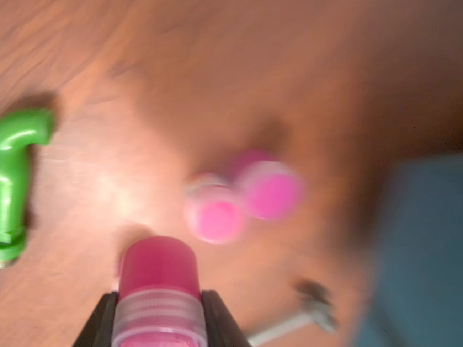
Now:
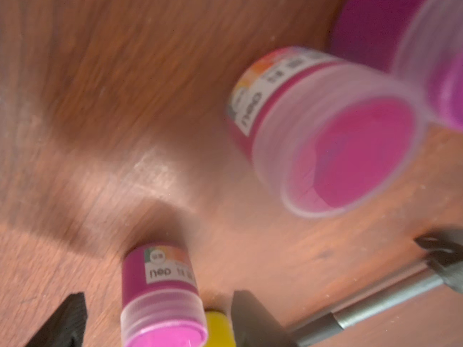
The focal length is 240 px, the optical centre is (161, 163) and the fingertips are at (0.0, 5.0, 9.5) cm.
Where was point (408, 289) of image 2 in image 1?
[288, 322]
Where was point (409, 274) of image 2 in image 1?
[290, 312]
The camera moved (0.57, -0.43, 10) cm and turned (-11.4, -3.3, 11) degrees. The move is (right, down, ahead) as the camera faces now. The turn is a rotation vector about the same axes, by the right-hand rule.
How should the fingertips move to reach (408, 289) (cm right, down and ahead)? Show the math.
In image 1: (288, 322)
Lens distortion: small
Without the rotation = (288, 322) rotated by (11.4, 3.3, -11) degrees = (316, 239)
Disparity in x = 316 − 408 = -92 px
Pixels from centre = 316 − 161 = 155 px
Depth = (focal length × move right − pixels from centre × move ahead) / disparity = (240 × 0.57 − 155 × 10) / (-92) = (136.8 − 1550) / (-92) = -1413.2 / (-92) = 15.4 cm
Right of the camera ≈ 16.0 cm
Down from the camera ≈ 7.5 cm
From the fingertips = (right, down, depth) − fingertips = (16.0, 7.5, 15.4) − (0.0, 5.0, 9.5) = (16.0, 2.5, 5.9) cm
Would closing now pinch that exact spot? no
